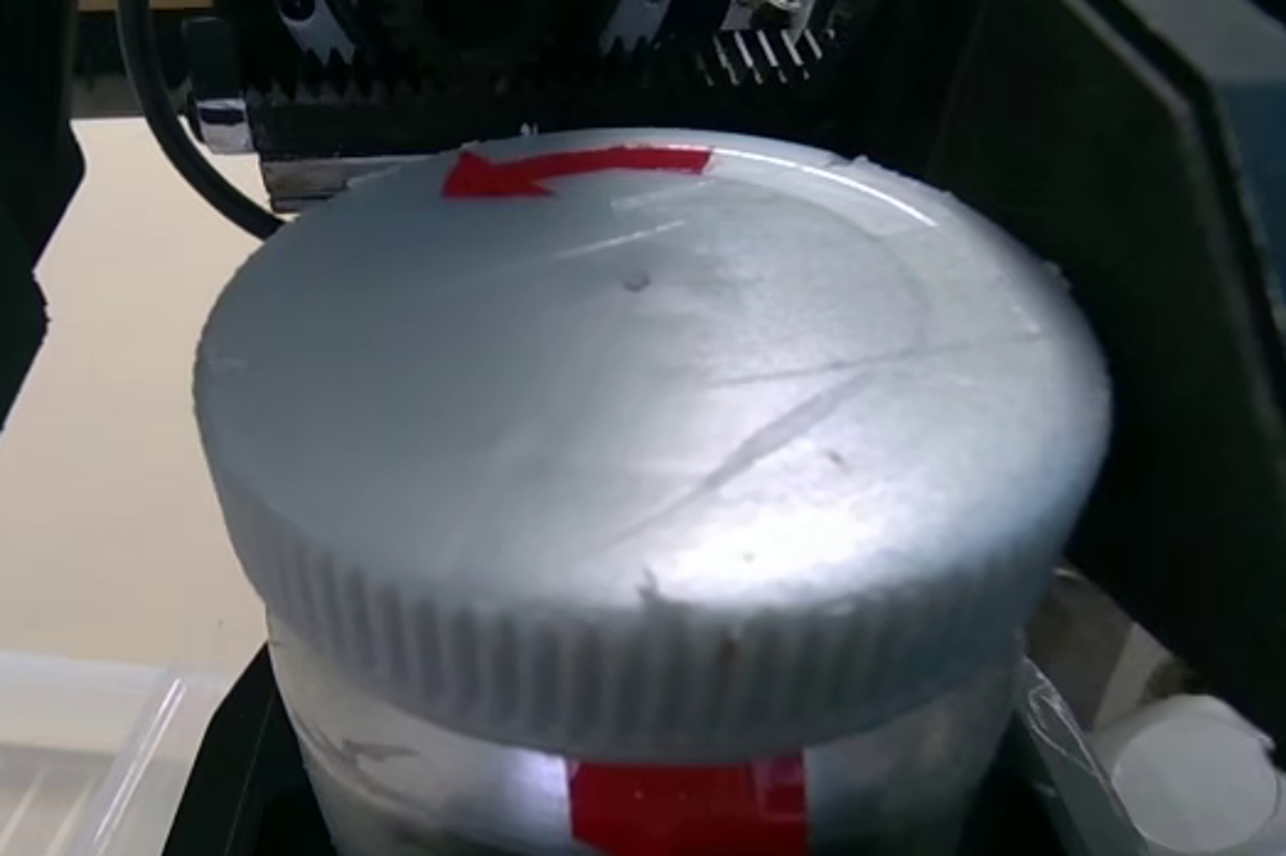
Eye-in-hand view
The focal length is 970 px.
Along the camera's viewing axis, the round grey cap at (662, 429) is 5.7 centimetres out.
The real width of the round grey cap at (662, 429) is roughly 5.4 centimetres.
